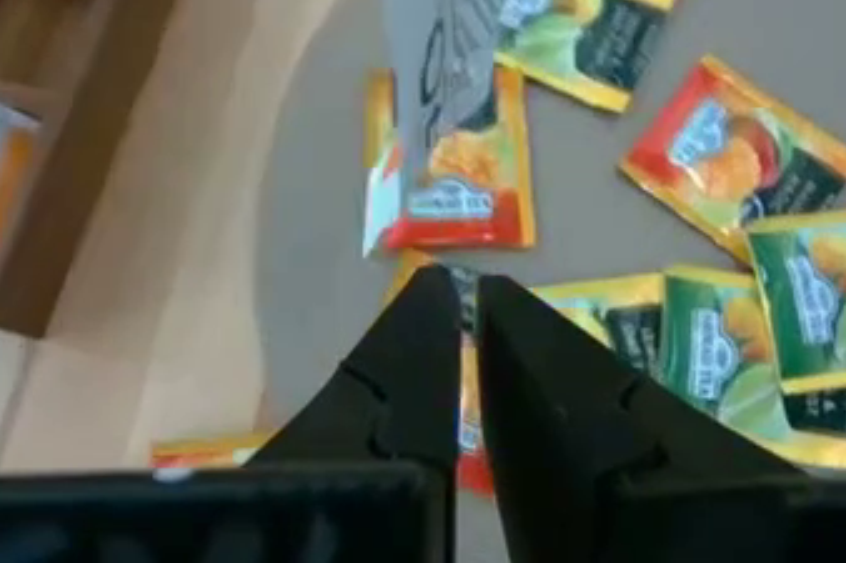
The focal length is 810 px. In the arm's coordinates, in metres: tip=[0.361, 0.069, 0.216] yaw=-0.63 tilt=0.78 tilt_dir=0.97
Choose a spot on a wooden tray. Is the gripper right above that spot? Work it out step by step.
Wooden tray: at (46, 8)
Spot straight below the gripper: (448, 450)
Offset right in the picture: about -0.169 m
Offset up in the picture: about 0.179 m
Picture right, in the arm's axes = (cos(yaw), sin(yaw)) = (cos(-0.63), sin(-0.63)) = (0.808, -0.589)
Picture up, in the arm's axes = (-sin(yaw), cos(yaw)) = (0.589, 0.808)
Move = offset right * picture right + offset up * picture up = -0.169 * (0.808, -0.589) + 0.179 * (0.589, 0.808) = (-0.031, 0.244) m
New position = tip + move = (0.361, 0.069) + (-0.031, 0.244) = (0.330, 0.313) m
Distance to move = sqrt((-0.031)^2 + 0.244^2) = 0.246 m
Lined up (within 0.02 m)? 0.246 >= 0.02, so no
